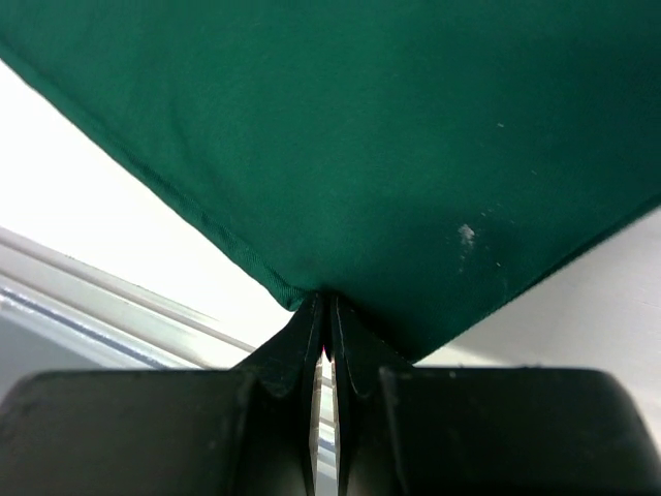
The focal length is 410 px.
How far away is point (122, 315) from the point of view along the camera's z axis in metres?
0.230

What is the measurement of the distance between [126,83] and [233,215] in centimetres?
6.6

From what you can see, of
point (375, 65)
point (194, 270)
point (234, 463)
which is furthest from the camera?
point (194, 270)

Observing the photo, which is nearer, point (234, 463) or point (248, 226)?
point (234, 463)

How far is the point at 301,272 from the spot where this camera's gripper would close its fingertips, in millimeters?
16

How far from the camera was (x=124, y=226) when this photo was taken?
19.0cm

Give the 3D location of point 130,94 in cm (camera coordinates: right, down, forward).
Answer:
(-7.8, -6.0, 15.8)

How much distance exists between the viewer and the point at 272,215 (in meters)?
0.154

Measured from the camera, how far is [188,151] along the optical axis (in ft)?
0.516

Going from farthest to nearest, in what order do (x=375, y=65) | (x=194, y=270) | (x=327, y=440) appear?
(x=327, y=440), (x=194, y=270), (x=375, y=65)

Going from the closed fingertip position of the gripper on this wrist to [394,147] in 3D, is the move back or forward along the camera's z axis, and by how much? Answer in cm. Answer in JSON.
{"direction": "back", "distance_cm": 2.2}

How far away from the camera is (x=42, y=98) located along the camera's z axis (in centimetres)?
17.2

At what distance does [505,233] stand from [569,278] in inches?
0.94

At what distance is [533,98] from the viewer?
0.352 feet

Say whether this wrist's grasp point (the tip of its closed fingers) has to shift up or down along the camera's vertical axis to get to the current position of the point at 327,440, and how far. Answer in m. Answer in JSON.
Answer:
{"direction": "down", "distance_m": 0.084}

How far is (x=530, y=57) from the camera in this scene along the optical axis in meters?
0.103

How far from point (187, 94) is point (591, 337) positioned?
6.34 inches

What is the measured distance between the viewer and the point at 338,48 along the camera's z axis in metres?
0.121

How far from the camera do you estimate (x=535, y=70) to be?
104 millimetres

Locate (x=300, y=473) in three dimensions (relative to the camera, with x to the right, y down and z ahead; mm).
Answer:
(-5, 42, 75)

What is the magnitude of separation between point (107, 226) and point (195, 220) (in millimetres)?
58

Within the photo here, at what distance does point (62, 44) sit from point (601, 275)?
8.29 inches

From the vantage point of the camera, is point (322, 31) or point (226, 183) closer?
point (322, 31)

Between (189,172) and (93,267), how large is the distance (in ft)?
0.325

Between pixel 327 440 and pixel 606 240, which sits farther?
pixel 327 440

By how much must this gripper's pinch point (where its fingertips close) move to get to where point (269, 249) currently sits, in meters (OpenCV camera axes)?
(-0.021, -0.018, 0.014)

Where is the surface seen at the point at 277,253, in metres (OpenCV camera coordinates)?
(-0.020, 0.003, 0.162)
